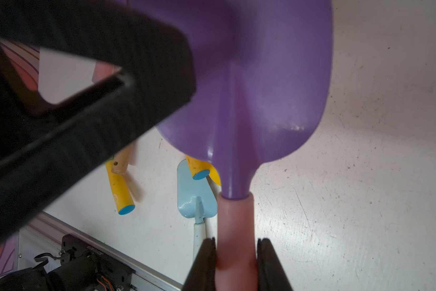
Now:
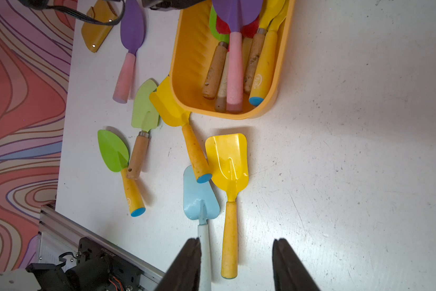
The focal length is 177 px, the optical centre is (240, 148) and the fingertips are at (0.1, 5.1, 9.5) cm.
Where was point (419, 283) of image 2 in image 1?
[430, 285]
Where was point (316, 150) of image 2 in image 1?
[326, 145]
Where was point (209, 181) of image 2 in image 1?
[206, 177]
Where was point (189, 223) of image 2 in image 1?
[184, 221]
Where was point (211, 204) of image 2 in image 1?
[208, 201]
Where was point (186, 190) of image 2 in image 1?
[180, 186]
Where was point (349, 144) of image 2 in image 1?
[364, 138]
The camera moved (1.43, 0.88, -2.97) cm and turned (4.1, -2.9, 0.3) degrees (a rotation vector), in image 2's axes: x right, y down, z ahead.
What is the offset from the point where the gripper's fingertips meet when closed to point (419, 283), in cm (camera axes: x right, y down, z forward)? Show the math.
In image 1: (430, 285)
Lens distortion: small
With the camera's turn undone = (430, 285) rotated by (-4.1, 2.9, -0.3) degrees = (465, 315)
Disparity in x = 465 - 419 = 46 px
Pixels from centre = 465 - 240 = 225 px
Depth = (focal length * move right - pixels from centre * move ahead) / disparity = (177 * 1.43 - 225 * (-2.97)) / 46 = (253.11 - (-668.25)) / 46 = 921.36 / 46 = 20.0 cm
Right of the camera: about 20.3 cm
Down from the camera: about 14.2 cm
From the fingertips = (right, down, depth) - fingertips = (20.3, 14.2, 20.0) - (0.1, 5.1, 9.5) = (20.2, 9.1, 10.5) cm
Between the fingers? no
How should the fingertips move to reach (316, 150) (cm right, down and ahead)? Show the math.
In image 1: (326, 145)
Lens distortion: small
With the camera's turn undone = (326, 145) rotated by (-4.1, 2.9, -0.3) degrees = (338, 157)
Disparity in x = 338 - 316 = 22 px
Pixels from centre = 338 - 240 = 98 px
Depth = (focal length * move right - pixels from centre * move ahead) / disparity = (177 * 1.43 - 98 * (-2.97)) / 22 = (253.11 - (-291.06)) / 22 = 544.17 / 22 = 24.7 cm
Right of the camera = (x - centre x) * depth / focal length = (316 - 240) * 24.7 / 177 = 10.6 cm
Down from the camera = (y - centre y) * depth / focal length = (150 - 148) * 24.7 / 177 = 0.3 cm
From the fingertips = (right, down, depth) - fingertips = (10.6, 0.3, 24.7) - (0.1, 5.1, 9.5) = (10.5, -4.8, 15.2) cm
Between the fingers? no
